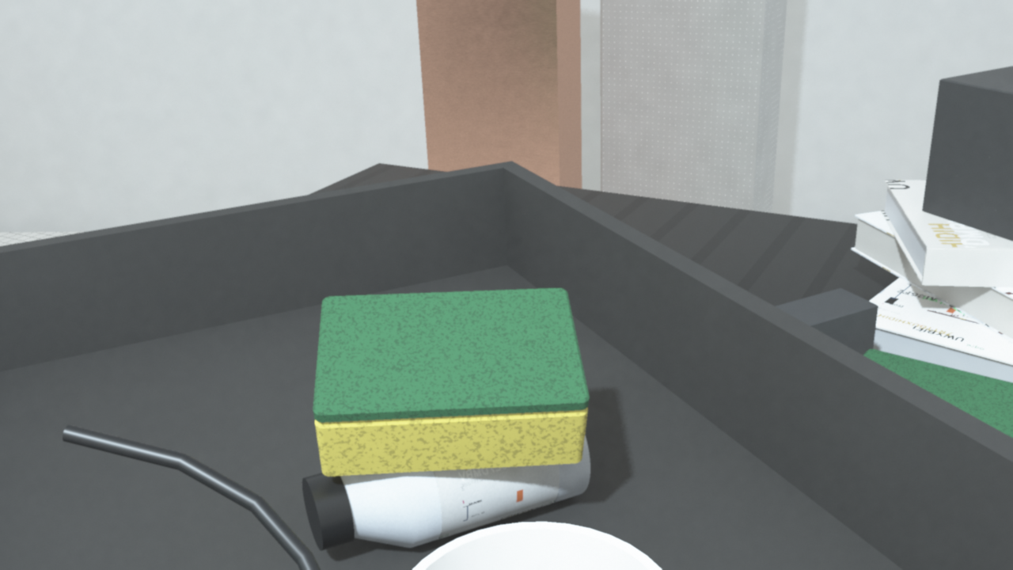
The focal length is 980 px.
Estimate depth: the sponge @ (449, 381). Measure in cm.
37 cm

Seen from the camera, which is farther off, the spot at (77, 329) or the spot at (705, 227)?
The spot at (705, 227)

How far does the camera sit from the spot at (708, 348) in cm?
49 cm

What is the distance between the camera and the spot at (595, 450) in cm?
48 cm

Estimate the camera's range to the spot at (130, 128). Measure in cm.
284 cm

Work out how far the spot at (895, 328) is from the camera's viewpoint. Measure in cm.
54 cm

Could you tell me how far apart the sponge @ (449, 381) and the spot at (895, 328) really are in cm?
29 cm

